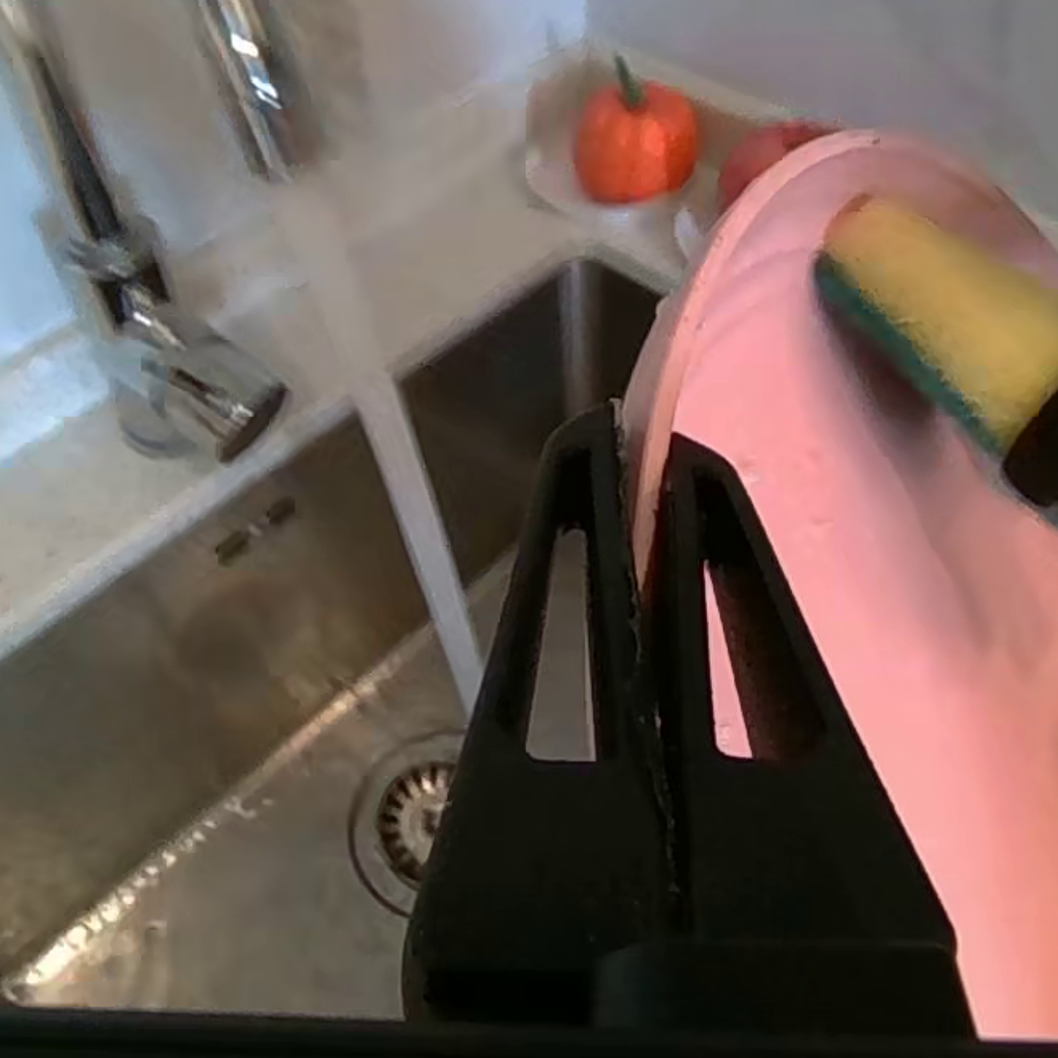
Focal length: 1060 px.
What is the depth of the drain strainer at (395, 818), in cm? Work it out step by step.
Actual size ~ 9.8 cm
Opposite edges: (373, 893), (419, 740)
Size in pixels = sqrt((419 - 373)**2 + (893 - 740)**2) = 160 px
Depth = focal length * actual size / size in pixels = 1060 * 9.8 / 160 = 64.9 cm
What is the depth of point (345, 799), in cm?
65.7
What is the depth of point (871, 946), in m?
0.070
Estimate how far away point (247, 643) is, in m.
0.592
